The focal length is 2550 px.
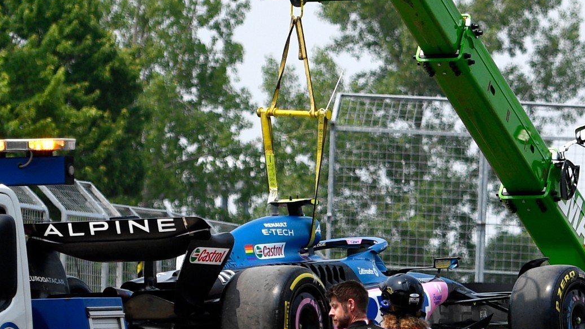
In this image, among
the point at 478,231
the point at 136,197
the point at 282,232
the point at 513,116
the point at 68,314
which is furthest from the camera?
the point at 136,197

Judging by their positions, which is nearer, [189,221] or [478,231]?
[189,221]

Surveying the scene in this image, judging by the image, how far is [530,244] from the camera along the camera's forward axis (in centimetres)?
2962

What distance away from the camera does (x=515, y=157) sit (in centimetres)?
2162

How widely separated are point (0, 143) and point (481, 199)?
14.7 m

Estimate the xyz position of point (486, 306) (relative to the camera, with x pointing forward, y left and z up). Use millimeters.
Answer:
(21735, -1654, -1210)

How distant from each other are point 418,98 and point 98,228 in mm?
15847

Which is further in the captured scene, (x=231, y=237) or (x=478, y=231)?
(x=478, y=231)

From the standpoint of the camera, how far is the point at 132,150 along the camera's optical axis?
7723 cm

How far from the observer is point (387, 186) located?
30051 mm

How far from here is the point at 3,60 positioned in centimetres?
6196

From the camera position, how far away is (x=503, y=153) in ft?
70.8

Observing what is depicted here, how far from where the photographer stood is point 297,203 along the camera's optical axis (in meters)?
18.2

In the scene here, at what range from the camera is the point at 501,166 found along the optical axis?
2191cm

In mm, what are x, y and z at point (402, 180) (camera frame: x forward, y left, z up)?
(29989, -1296, -190)

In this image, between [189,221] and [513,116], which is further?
[513,116]

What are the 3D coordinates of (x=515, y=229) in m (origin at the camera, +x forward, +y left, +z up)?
(29.51, -2.58, -0.76)

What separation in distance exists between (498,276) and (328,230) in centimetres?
250

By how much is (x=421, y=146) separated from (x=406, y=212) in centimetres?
79

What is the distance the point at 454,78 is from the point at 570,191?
280 cm

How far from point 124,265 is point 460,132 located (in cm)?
426

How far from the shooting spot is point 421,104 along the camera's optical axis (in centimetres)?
3015

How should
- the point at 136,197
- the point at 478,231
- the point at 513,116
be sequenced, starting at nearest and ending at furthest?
the point at 513,116 < the point at 478,231 < the point at 136,197
